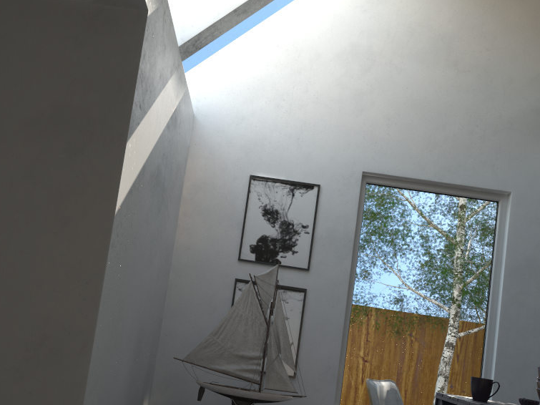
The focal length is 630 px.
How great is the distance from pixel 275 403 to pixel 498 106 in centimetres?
248

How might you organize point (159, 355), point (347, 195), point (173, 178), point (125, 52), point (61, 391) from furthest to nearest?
point (347, 195) → point (159, 355) → point (173, 178) → point (125, 52) → point (61, 391)

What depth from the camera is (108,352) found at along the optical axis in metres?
2.50

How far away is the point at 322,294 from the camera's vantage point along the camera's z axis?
409 cm

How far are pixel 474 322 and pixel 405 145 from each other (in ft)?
4.11

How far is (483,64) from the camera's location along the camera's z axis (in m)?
4.46

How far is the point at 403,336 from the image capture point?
4146 mm

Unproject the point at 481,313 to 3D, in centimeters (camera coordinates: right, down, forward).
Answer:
(139, 73, 420)

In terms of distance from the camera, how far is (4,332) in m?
2.22

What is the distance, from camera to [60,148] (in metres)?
2.38

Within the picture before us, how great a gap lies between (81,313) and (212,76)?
8.17 ft

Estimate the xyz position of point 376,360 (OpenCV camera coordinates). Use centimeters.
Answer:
(69, 104, 411)

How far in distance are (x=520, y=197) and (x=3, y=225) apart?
330 cm

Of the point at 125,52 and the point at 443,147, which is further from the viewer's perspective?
the point at 443,147

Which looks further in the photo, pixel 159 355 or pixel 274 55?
pixel 274 55

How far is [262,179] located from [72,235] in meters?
2.06

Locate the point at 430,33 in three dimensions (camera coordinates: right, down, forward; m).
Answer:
(1.09, -1.14, 4.50)

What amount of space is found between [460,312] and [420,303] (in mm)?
266

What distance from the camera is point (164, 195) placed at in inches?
136

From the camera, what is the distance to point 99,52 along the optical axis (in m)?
2.47

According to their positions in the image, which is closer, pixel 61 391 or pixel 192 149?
pixel 61 391

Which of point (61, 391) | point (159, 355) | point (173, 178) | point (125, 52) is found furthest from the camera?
point (159, 355)

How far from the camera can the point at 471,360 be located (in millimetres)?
4131
